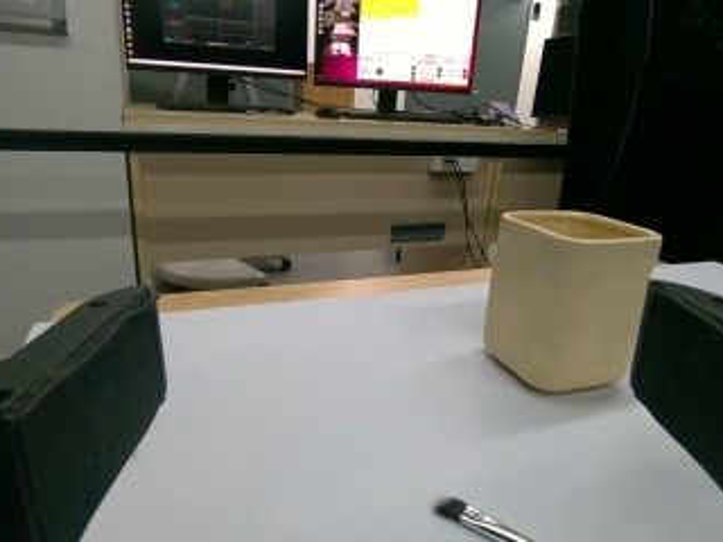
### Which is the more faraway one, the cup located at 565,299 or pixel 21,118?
pixel 21,118

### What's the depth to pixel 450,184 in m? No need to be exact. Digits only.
1.7

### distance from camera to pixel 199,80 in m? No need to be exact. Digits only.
1.9

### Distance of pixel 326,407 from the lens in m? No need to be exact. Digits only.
0.3

